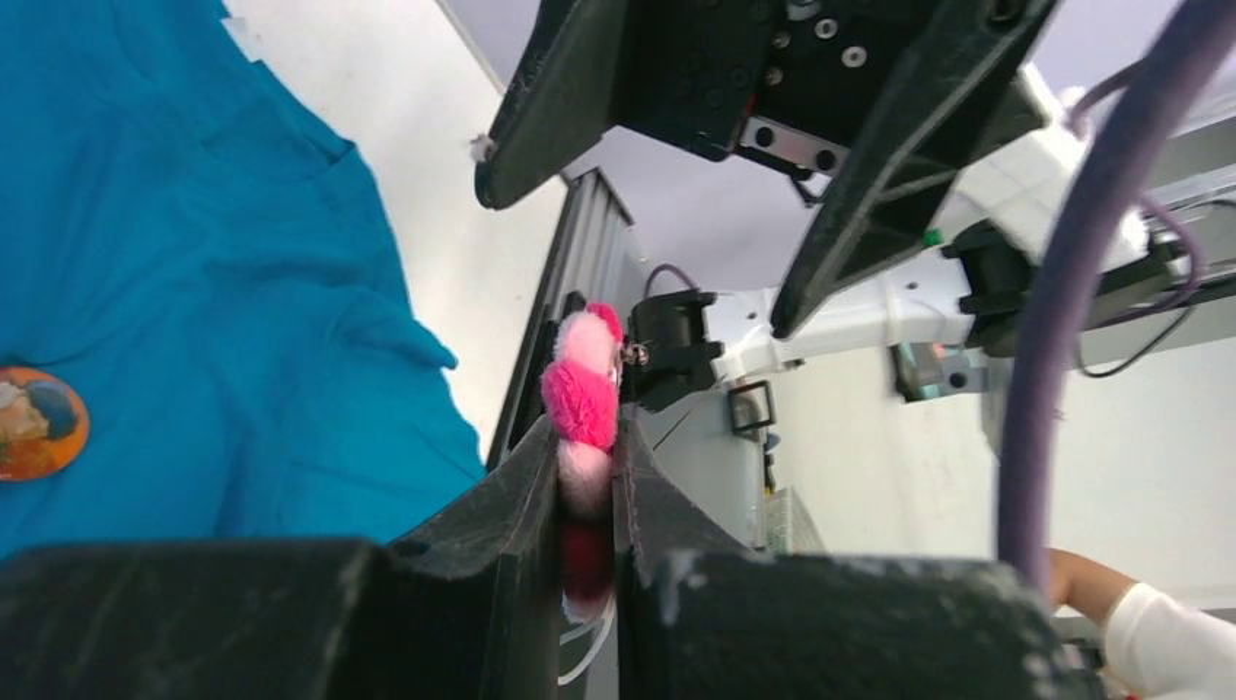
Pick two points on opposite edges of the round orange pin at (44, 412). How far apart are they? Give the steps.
True size ≈ 4.0 cm
Endpoints: (44, 374), (44, 476)
Size in pixels = 476 − 374 = 102 px
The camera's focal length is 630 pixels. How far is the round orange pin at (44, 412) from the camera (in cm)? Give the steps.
Distance from the camera = focal length × true size / size in pixels = 630 × 4.0 / 102 = 24.7 cm
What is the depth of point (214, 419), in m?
0.298
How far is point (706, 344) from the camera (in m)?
0.497
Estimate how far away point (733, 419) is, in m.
1.016
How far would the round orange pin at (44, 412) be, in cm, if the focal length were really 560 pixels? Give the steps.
Distance from the camera = focal length × true size / size in pixels = 560 × 4.0 / 102 = 22.0 cm
